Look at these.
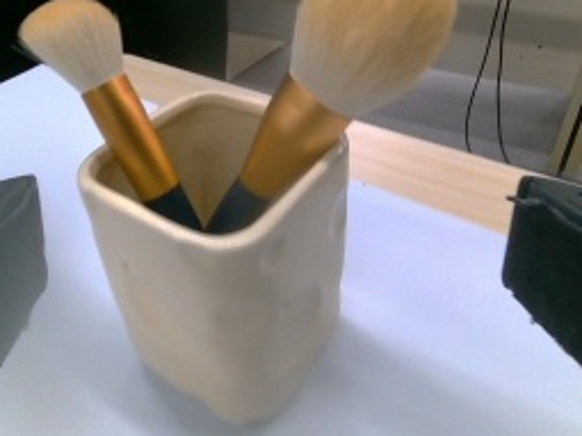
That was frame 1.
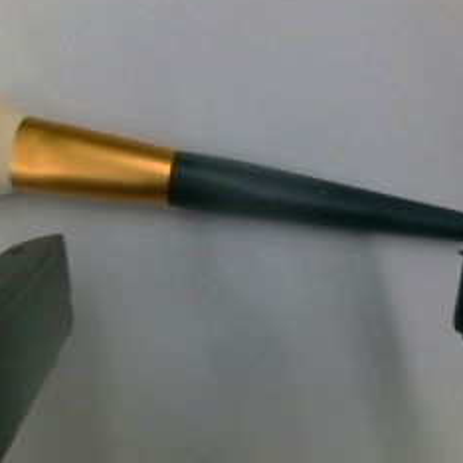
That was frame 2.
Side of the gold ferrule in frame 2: left.
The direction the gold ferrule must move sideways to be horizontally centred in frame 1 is right.
